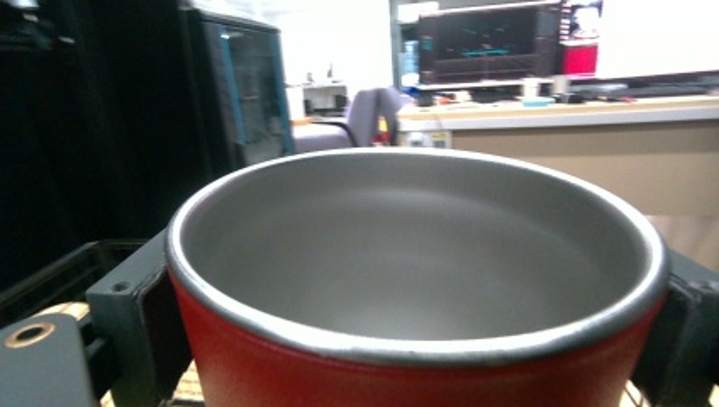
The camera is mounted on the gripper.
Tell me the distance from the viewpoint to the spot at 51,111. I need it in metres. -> 1.134m
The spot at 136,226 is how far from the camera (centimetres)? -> 131.7cm
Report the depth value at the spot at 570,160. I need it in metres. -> 1.362m
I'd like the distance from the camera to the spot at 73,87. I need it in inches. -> 46.2in
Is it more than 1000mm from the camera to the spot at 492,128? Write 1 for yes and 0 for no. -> 1
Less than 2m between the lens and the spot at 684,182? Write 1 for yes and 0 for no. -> 1
